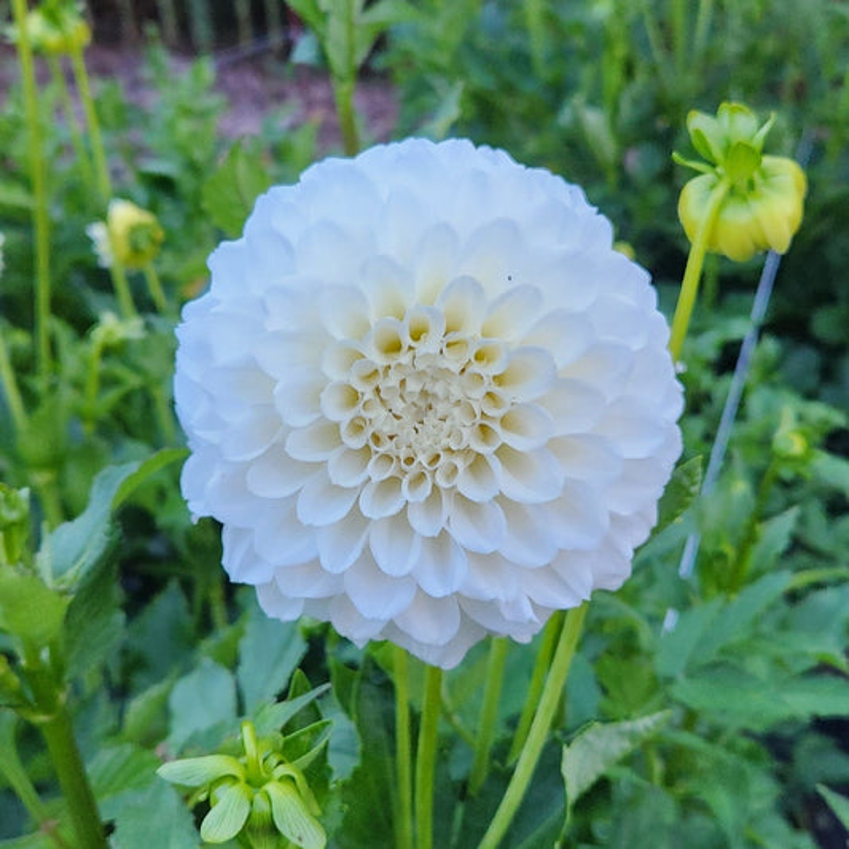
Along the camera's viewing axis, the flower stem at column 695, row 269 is 365 mm out.
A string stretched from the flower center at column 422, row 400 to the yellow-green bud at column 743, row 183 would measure 88 mm.
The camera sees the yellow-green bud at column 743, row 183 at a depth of 375 mm.
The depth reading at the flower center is 360 mm.
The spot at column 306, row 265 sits 337 mm from the camera.
